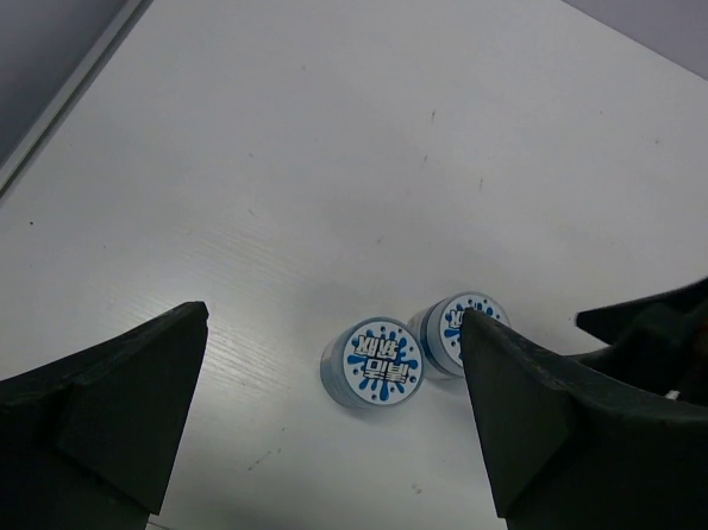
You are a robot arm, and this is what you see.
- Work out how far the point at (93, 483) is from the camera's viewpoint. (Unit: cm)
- about 8.6 cm
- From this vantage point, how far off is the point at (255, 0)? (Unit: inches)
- about 18.7 in
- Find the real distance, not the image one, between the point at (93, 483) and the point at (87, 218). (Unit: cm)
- about 33.8 cm
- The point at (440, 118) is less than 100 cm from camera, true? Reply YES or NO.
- YES
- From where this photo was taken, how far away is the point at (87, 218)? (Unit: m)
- about 0.371 m
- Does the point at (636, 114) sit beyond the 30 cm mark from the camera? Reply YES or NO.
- YES
